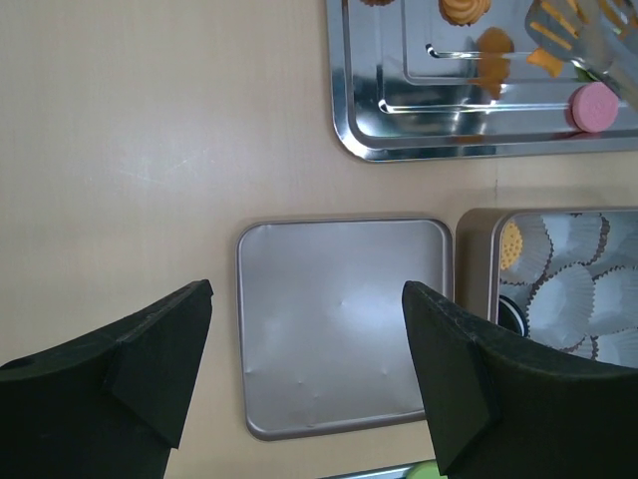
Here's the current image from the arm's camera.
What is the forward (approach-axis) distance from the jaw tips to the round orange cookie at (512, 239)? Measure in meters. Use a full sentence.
Along where the gripper points, the separation between its tips and the round orange cookie at (512, 239) is 0.139 m.
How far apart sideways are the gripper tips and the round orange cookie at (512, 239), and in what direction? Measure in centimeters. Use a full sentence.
To be in line with the round orange cookie at (512, 239), the fingertips should slide 17.7 cm right.
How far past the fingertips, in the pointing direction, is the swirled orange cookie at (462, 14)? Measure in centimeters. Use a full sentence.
To be level with the swirled orange cookie at (462, 14), the gripper must still advance 26.5 cm.
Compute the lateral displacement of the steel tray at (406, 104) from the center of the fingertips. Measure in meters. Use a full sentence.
Measured sideways from the fingers, the position of the steel tray at (406, 104) is 0.077 m right.
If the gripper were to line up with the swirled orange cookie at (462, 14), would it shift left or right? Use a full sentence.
The lateral correction needed for the swirled orange cookie at (462, 14) is to the right.
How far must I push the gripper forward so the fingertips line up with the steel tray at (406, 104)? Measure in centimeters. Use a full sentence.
The fingertips would draw even with the steel tray at (406, 104) after a forward move of 21.3 cm.
